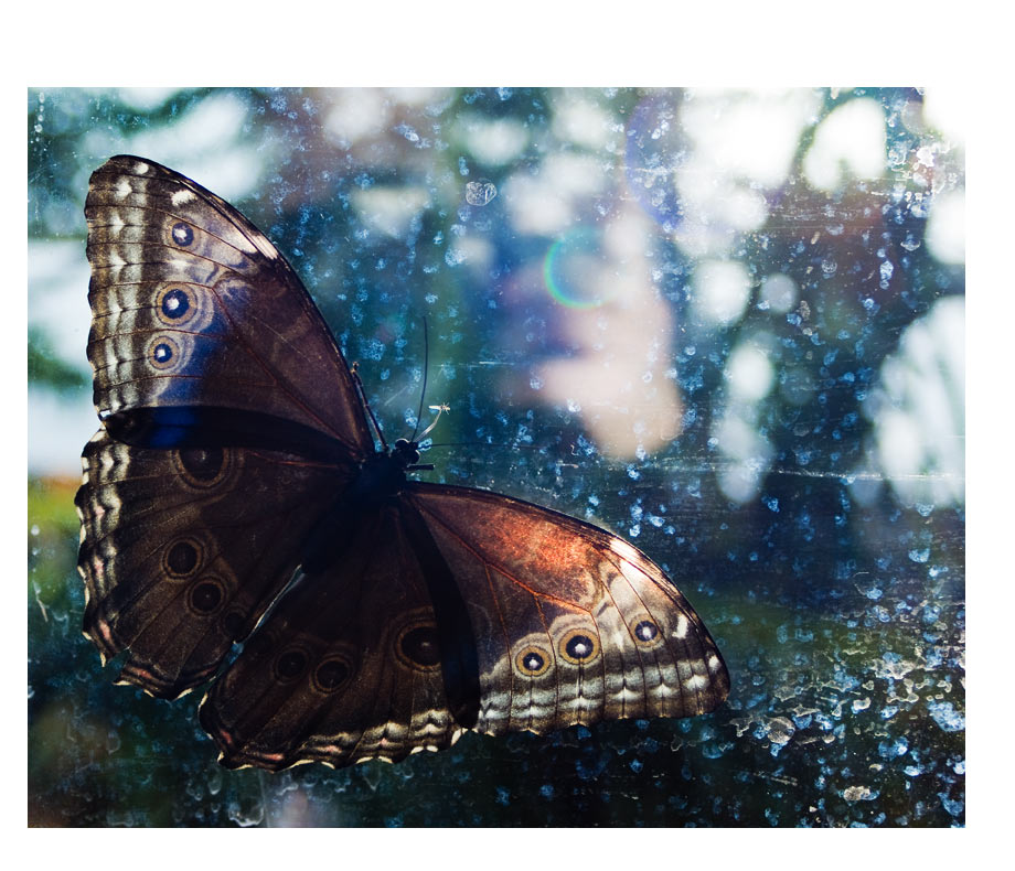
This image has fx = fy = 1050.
Along the camera's viewing axis, the butterfly at (327, 526) is 16 centimeters out.
